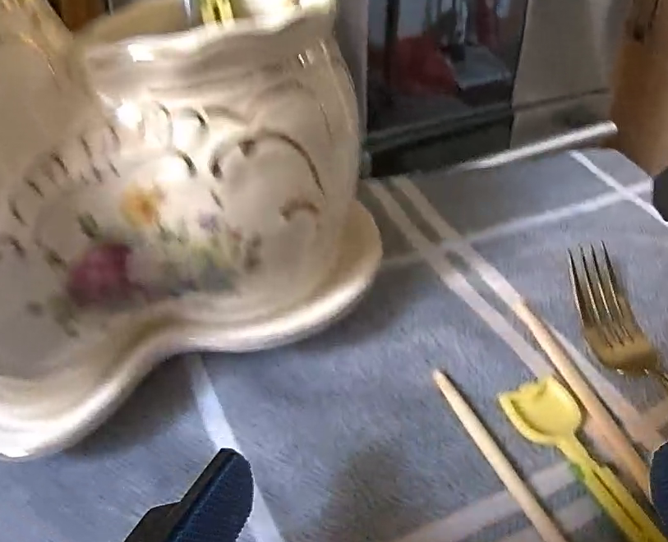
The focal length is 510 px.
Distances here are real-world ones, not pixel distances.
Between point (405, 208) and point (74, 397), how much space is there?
0.568 ft

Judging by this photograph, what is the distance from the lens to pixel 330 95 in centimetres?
13.7

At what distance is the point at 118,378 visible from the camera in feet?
0.507

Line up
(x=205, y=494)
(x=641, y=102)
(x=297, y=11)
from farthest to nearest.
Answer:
(x=641, y=102) → (x=297, y=11) → (x=205, y=494)

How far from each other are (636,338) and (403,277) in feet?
0.334

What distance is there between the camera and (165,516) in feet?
0.281

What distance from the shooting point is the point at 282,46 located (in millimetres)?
117

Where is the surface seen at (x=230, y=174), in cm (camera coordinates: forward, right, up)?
(12.5, -2.7, 2.4)

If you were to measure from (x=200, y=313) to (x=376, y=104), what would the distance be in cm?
33.6

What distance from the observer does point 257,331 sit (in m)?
0.166

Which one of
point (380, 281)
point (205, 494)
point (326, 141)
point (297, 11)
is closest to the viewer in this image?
point (205, 494)

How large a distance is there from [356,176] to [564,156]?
0.607 feet

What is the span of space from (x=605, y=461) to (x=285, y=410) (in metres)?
0.110

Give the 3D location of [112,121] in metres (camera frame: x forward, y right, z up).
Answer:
(0.116, -0.057, 0.037)

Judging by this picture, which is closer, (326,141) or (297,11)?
(297,11)

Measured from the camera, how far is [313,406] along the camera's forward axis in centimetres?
17.0

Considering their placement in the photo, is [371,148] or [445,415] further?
[371,148]

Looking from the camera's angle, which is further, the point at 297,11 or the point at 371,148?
the point at 371,148

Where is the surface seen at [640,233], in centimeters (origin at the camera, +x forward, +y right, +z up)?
(22.8, 15.7, 2.2)

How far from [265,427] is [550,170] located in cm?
21.5

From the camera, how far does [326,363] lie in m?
0.183

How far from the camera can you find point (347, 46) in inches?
15.46

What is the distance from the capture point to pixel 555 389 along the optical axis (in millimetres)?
161
